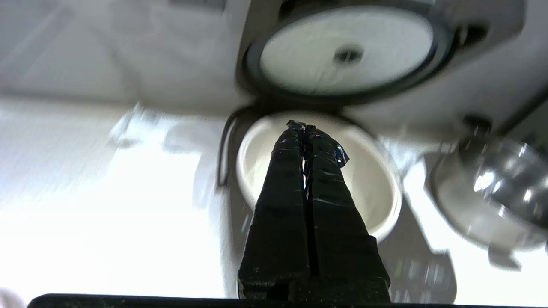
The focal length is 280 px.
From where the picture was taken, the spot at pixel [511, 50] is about 58.3 cm away.
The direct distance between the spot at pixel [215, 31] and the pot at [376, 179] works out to 38.3 cm.
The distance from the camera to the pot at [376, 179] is 43.6 cm.
